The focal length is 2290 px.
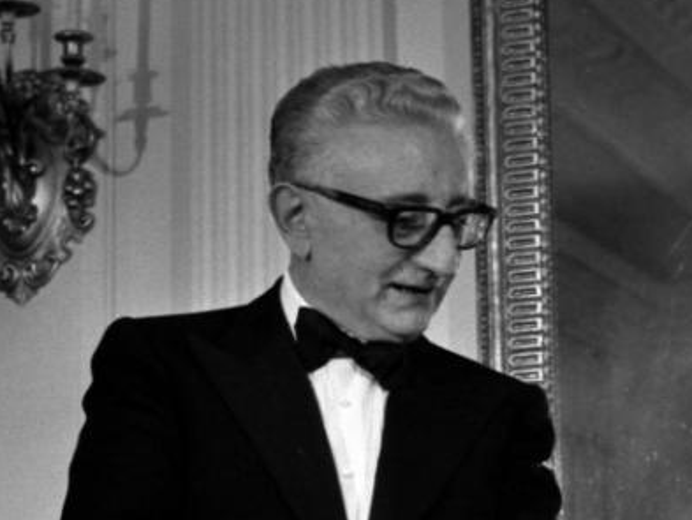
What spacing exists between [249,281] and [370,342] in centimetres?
187

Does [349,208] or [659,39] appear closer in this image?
[349,208]

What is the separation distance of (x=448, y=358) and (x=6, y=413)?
7.27ft

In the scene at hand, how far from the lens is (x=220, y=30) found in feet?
15.8

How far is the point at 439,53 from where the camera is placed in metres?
4.59

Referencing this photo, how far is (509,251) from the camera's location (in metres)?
4.40

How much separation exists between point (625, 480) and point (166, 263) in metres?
1.14

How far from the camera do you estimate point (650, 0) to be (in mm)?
4423

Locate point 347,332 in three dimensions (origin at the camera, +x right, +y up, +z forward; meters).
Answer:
(0.00, -0.09, 2.82)

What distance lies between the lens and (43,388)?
4903 millimetres

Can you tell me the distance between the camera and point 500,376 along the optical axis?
9.52 feet

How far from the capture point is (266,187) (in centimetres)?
468

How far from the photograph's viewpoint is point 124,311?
483cm

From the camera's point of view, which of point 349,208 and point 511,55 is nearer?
point 349,208

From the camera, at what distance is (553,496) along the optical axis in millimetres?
2852

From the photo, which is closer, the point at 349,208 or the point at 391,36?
the point at 349,208

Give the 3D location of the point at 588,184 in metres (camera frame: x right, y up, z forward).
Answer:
(0.46, 0.14, 4.38)

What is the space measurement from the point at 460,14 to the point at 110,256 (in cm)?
91

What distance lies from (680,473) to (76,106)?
155 centimetres

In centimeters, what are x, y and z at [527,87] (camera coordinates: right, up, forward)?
(35, 33, 445)

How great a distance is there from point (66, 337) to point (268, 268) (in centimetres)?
53
